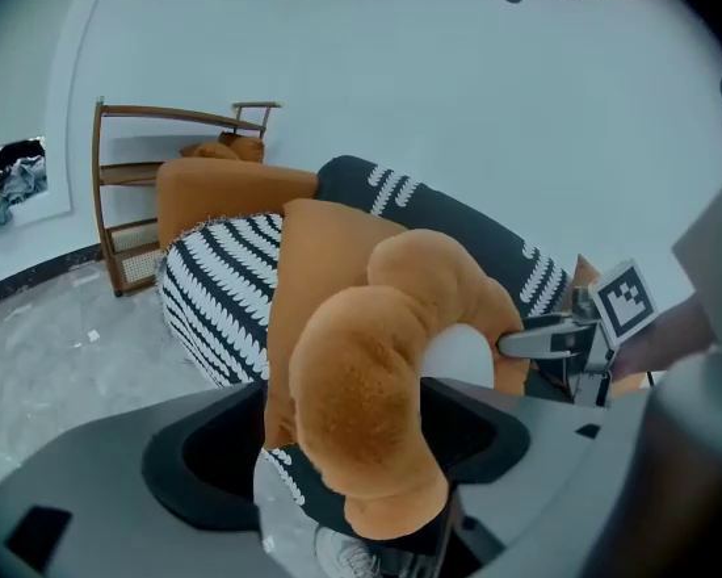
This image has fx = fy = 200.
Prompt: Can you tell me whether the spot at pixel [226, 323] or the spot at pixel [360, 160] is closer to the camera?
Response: The spot at pixel [226, 323].

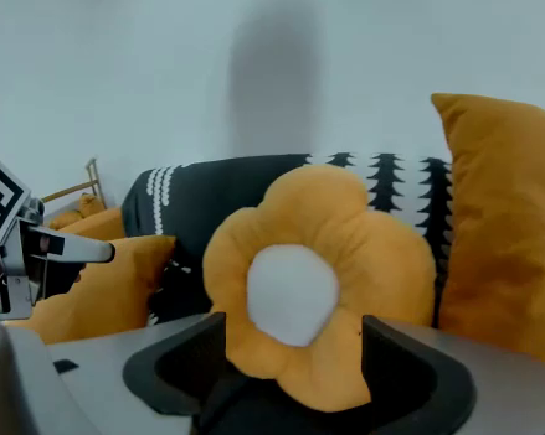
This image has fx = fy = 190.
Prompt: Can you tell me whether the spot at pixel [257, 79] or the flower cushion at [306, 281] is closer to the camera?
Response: The flower cushion at [306, 281].

